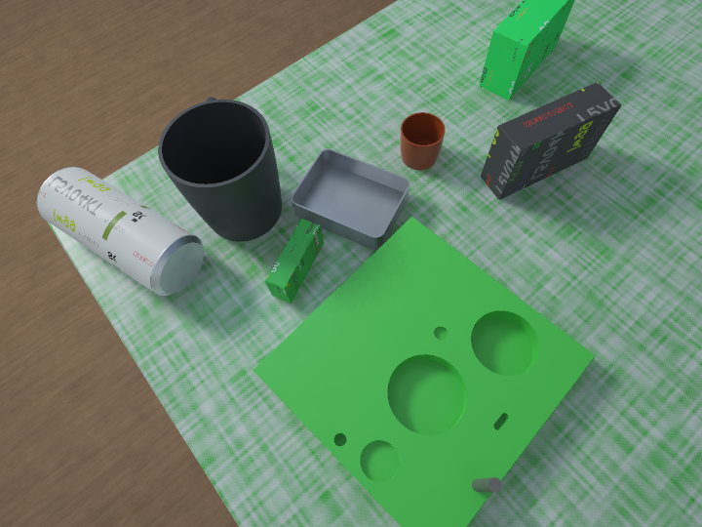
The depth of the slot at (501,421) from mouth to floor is 6 mm.
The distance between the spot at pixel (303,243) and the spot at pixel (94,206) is 163 mm.
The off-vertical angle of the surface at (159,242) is 84 deg.
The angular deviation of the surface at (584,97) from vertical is 90 deg.
